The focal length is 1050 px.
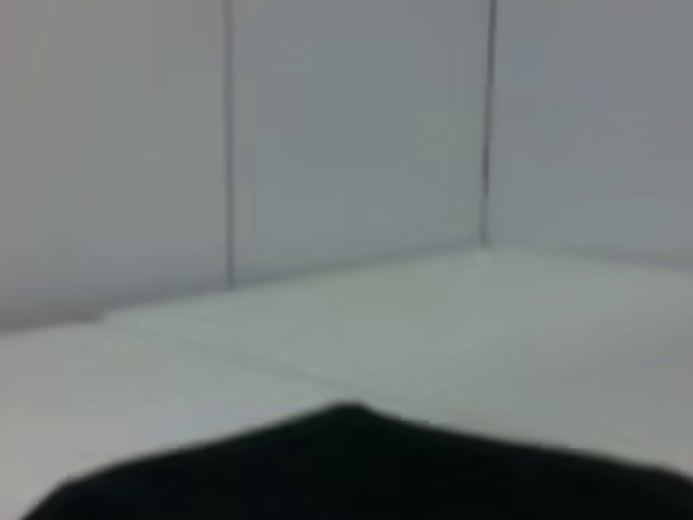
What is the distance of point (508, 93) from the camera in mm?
1257

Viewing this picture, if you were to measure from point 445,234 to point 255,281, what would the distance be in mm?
287

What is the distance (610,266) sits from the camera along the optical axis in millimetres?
1157

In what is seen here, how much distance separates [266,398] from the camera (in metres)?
0.651

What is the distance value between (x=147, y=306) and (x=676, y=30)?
0.608 metres

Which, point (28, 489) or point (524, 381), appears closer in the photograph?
point (28, 489)

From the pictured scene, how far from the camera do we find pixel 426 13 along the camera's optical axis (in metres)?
1.193

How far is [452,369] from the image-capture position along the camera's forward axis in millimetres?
721

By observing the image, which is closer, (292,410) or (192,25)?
(292,410)

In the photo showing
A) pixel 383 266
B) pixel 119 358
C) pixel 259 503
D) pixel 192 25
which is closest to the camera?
pixel 259 503

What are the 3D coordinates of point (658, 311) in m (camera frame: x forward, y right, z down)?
(0.917, 0.268, 0.044)

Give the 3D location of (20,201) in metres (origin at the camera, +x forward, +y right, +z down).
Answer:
(0.900, -0.278, -0.050)

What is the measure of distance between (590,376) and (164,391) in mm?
280

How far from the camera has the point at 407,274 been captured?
3.608 feet

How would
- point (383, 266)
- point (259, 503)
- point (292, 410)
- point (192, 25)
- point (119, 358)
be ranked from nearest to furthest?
1. point (259, 503)
2. point (292, 410)
3. point (119, 358)
4. point (192, 25)
5. point (383, 266)

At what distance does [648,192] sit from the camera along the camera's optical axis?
3.787 ft

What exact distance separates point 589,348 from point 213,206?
16.23 inches

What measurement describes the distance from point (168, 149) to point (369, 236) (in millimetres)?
279

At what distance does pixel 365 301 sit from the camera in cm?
96.4

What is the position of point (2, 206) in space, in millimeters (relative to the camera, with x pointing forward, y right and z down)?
(890, -289, -45)

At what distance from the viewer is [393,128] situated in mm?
1181

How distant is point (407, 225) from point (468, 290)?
0.212 m
